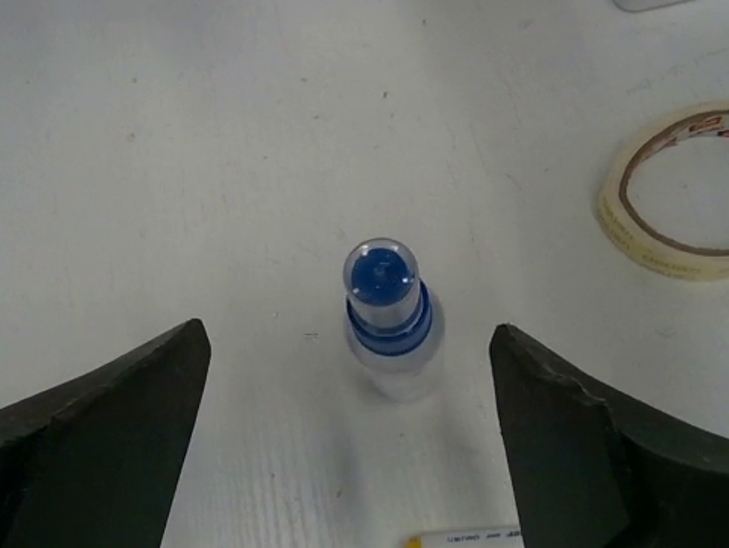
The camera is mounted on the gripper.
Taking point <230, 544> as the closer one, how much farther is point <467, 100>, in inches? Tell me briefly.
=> by 2.0 inches
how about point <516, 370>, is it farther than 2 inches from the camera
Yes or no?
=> Yes
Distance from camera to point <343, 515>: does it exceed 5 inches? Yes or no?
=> Yes
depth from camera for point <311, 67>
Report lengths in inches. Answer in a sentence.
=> That's 12.0 inches.
